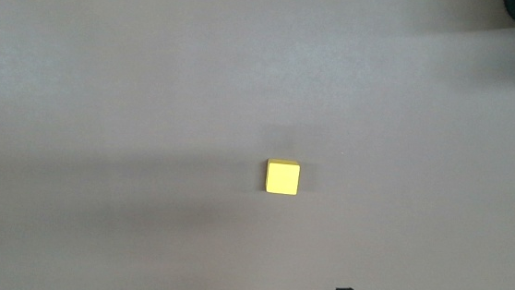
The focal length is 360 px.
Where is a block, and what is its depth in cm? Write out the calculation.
Pixel: (282, 177)
Edge pixels: (265, 175), (300, 178)
Apparent span = sqrt((300 - 265)^2 + (178 - 175)^2) = 35 px
Actual span: about 5.7 cm
Depth = focal length * actual span / apparent span = 360 * 5.7 / 35 = 58.6 cm
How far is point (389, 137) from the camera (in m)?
0.614
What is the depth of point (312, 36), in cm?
58.6
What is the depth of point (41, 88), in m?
0.603
